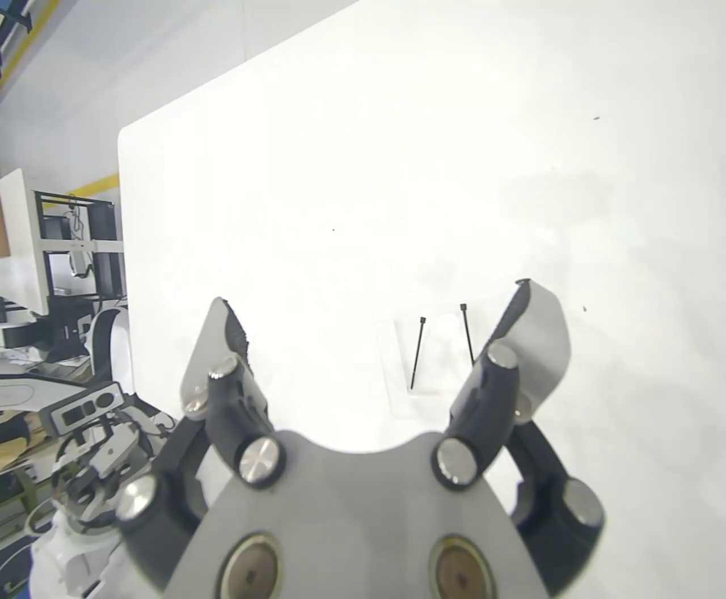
**Which one's nearer, the point at x=662, y=91 or the point at x=119, y=433?**
The point at x=662, y=91.

**For this image, determine the depth of the point at x=388, y=354.**
27.8 cm.

**Checking: how far is the point at x=243, y=237 from my camera right now?**
36.8 cm.

**please estimate depth for the point at x=528, y=106**
20.0 cm.

**Which is the more distant of the point at x=526, y=131 and the point at x=134, y=261?**
The point at x=134, y=261.

**how far is the point at x=528, y=106 from the point at x=243, y=237 in real life**
35.7 cm.

**How long would a straight line from the point at x=134, y=261 to the point at x=526, y=131 be?**
70.5 cm.

